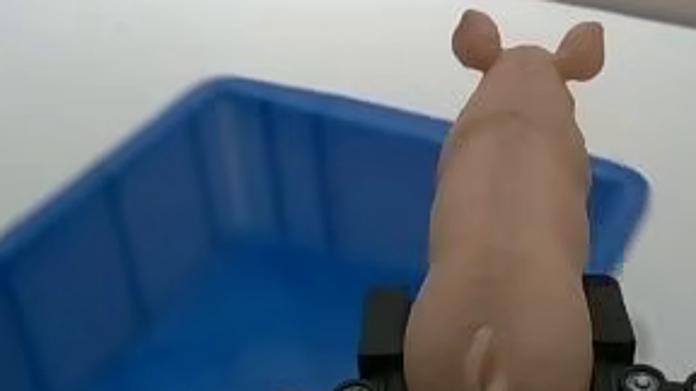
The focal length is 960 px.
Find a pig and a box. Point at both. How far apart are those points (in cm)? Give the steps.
Pig: pixel (515, 218), depth ≈ 15.2 cm
Box: pixel (61, 290), depth ≈ 30.7 cm
Difference in the image plane ≈ 14.7 cm
Depth difference = 30.7 − 15.2 = 15.5 cm
Distance = √(difference in the image plane² + depth difference²) = √(14.7² + 15.5²) = 21.4 cm
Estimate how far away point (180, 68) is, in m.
0.522
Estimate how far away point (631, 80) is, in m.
0.511
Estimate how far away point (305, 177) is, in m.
0.372
